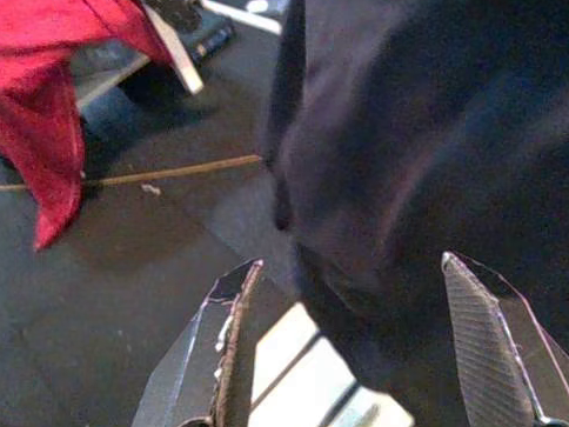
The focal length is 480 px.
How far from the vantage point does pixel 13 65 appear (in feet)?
3.341

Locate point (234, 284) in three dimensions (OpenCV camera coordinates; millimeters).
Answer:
(-10, 15, 101)

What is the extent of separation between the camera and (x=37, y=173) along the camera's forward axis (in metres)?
1.204

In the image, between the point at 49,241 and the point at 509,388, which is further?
the point at 49,241

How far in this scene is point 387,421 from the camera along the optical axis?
2.641ft

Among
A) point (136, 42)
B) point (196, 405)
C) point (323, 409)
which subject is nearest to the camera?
point (196, 405)

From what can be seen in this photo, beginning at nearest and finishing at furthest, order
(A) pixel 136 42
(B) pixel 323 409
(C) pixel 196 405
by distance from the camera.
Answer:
(C) pixel 196 405, (B) pixel 323 409, (A) pixel 136 42

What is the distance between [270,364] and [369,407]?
0.201 m

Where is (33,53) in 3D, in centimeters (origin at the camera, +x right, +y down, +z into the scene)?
(-52.8, -33.8, 102.6)

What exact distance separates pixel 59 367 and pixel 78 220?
1.303 feet

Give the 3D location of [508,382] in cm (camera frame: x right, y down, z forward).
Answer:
(3.5, 2.7, 7.2)

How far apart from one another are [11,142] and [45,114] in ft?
0.402

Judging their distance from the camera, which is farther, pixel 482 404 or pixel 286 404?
pixel 286 404

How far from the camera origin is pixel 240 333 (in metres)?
0.084

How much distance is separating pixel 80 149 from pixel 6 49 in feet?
0.859

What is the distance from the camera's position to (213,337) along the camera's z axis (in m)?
0.080

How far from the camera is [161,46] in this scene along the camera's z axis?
45.26 inches

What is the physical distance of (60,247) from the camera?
122.9 cm

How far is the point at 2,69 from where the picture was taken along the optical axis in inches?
40.03

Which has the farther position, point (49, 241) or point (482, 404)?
point (49, 241)

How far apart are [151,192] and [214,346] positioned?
123.0 cm

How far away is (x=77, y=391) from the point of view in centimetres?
97.6

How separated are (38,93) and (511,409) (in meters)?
1.165
